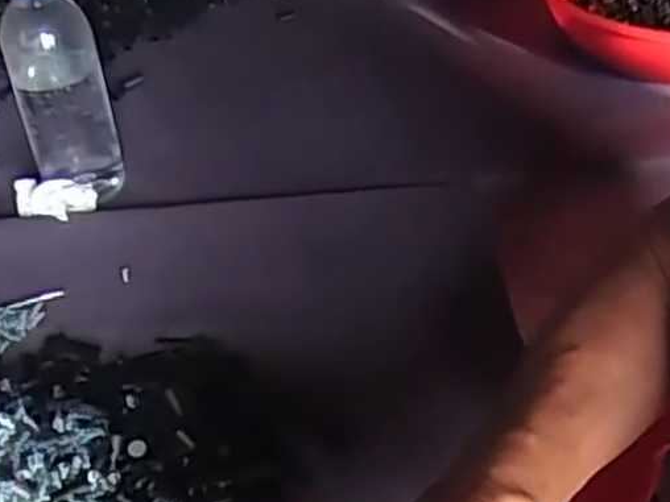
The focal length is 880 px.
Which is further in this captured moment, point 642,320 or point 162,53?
point 162,53

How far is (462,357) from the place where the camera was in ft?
1.55

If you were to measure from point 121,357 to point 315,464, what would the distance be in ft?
0.45

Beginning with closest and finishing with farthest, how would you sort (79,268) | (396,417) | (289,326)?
(396,417), (289,326), (79,268)

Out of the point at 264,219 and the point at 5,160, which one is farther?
the point at 5,160

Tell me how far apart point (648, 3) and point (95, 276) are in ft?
1.59

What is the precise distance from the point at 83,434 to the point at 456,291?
219mm

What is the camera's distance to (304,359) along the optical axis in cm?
47.9

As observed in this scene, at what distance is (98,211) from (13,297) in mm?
95

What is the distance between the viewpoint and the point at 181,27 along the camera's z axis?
834 mm

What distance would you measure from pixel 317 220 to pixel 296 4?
339 millimetres

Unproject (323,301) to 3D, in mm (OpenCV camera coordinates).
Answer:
(-6, 30, 523)

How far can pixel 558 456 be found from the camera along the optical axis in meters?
0.34

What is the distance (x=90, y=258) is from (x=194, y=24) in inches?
13.77

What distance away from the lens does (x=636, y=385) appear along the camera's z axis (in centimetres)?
37.4

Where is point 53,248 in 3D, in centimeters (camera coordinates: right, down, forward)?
(-18.0, -0.2, 57.5)

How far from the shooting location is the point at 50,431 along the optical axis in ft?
1.51

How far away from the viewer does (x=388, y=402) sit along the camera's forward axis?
0.45 meters

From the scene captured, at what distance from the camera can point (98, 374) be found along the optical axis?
48.2 cm

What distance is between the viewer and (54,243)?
58.1cm

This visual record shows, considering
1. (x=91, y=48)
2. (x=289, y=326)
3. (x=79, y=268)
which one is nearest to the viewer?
(x=289, y=326)

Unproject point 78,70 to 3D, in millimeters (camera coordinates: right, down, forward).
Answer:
(-174, -123, 604)

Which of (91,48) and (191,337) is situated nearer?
(191,337)
